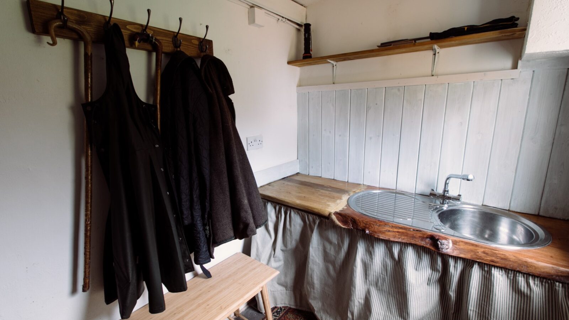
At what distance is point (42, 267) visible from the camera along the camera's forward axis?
0.92 meters

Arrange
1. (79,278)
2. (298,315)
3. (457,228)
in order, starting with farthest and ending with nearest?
(298,315) → (457,228) → (79,278)

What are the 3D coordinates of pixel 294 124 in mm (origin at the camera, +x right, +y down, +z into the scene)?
(80, -275, 2016)

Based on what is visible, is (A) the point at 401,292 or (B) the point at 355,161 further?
(B) the point at 355,161

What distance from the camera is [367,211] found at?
1357mm

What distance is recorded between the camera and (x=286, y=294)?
162 cm

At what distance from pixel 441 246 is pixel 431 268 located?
14cm

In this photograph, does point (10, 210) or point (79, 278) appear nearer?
point (10, 210)

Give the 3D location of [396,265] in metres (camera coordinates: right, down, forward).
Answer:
(0.52, 0.49, 1.19)

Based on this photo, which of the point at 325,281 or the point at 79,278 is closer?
the point at 79,278

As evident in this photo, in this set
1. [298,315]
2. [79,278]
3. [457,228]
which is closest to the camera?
[79,278]

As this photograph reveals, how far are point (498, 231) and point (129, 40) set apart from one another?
1909 mm

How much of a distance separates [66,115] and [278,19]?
4.42 feet

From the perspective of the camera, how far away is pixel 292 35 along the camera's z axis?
6.18 feet

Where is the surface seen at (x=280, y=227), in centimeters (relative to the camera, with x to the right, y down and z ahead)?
(-2, 41, 157)

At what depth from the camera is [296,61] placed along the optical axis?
1813 millimetres

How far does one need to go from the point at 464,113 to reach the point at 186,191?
1.45 meters

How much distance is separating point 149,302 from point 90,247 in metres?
0.32

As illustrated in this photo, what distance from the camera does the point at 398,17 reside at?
1.51 metres

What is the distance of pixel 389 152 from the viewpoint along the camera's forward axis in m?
1.63

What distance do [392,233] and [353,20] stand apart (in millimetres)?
1349

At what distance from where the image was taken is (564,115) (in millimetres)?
1148

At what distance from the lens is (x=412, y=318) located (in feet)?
3.79
